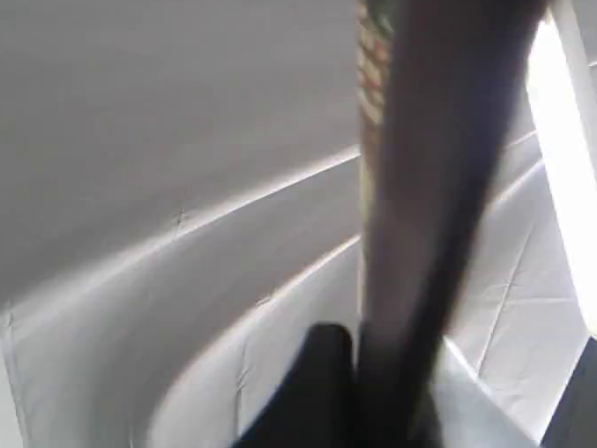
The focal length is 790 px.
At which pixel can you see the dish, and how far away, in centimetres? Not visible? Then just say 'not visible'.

not visible

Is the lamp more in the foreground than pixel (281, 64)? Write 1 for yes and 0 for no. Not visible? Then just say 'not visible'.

1

